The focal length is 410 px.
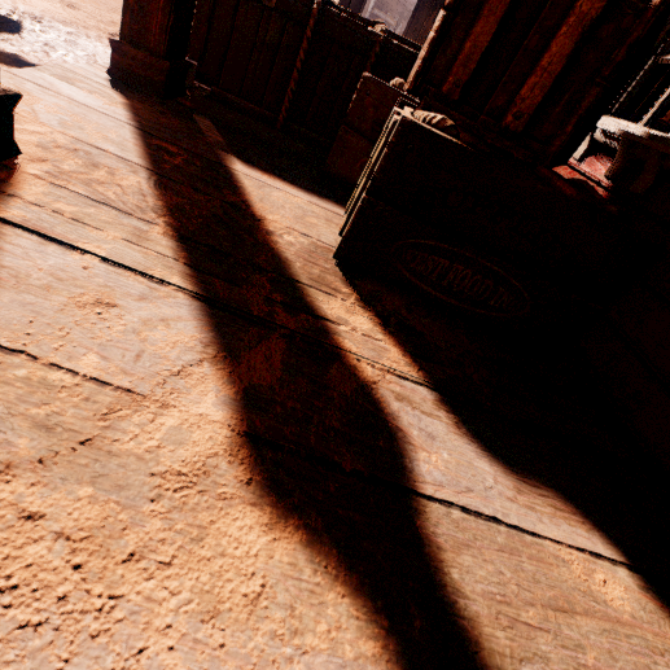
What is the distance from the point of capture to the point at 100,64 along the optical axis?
241cm

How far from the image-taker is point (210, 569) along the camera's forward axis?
2.24ft

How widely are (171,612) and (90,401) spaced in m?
0.41

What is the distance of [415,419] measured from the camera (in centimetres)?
117

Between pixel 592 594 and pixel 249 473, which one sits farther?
pixel 592 594

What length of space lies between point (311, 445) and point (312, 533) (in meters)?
0.20

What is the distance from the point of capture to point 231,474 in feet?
2.68

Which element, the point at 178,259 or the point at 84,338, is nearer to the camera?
the point at 84,338

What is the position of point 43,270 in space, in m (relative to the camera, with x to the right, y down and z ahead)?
(-0.73, -0.16, 0.99)

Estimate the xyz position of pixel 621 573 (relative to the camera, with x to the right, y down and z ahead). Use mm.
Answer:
(694, 576, 1071)

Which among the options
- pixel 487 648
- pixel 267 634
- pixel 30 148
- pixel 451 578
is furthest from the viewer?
pixel 30 148

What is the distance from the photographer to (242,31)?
266 cm

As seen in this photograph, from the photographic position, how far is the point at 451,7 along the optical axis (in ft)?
4.91

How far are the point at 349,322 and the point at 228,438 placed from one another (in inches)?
26.1

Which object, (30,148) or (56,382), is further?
(30,148)

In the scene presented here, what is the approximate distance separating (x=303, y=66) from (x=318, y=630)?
3.08m

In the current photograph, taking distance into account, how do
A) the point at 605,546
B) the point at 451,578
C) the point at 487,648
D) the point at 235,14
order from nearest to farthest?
the point at 487,648, the point at 451,578, the point at 605,546, the point at 235,14

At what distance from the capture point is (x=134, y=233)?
4.18 feet

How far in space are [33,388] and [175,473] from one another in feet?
1.04

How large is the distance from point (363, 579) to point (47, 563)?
0.51 meters

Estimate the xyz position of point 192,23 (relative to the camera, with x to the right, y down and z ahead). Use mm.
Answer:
(-953, -2080, 2625)

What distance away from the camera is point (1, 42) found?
185 inches

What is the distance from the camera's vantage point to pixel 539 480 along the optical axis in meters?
1.20
